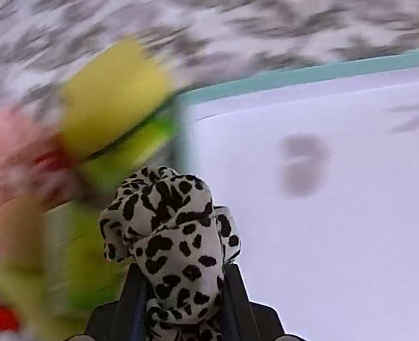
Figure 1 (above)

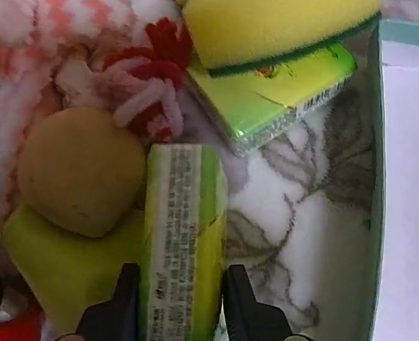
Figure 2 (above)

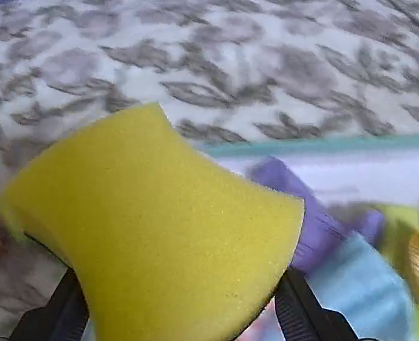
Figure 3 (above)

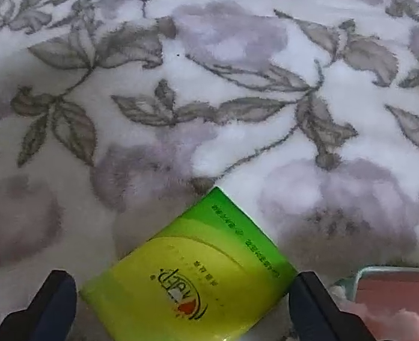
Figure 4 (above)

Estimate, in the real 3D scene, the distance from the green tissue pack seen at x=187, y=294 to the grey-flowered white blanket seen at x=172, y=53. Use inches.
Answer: 5
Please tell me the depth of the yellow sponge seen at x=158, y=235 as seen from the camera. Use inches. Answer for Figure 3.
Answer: 4
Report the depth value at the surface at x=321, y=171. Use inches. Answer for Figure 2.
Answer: 6
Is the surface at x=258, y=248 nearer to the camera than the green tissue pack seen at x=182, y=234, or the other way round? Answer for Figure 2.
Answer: green tissue pack seen at x=182, y=234
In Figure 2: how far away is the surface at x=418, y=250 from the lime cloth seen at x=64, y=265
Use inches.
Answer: 6
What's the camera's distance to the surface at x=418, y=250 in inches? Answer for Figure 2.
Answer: 5
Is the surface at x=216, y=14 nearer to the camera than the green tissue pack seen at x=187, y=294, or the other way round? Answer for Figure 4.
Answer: green tissue pack seen at x=187, y=294
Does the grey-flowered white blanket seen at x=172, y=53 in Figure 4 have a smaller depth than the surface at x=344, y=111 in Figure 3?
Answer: yes
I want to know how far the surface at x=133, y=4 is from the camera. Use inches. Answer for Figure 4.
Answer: 8
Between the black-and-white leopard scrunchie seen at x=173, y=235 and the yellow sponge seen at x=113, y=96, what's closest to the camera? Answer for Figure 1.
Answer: black-and-white leopard scrunchie
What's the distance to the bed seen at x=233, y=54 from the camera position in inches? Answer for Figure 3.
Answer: 13
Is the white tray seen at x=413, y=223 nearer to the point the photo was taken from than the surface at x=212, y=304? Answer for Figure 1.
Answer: no
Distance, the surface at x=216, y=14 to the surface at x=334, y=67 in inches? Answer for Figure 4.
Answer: 3
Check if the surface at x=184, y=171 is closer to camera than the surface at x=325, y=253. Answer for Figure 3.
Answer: yes
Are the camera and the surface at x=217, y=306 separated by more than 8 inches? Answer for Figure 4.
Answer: no
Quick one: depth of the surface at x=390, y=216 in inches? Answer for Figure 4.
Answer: 6
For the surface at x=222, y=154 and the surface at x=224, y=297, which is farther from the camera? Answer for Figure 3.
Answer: surface at x=222, y=154
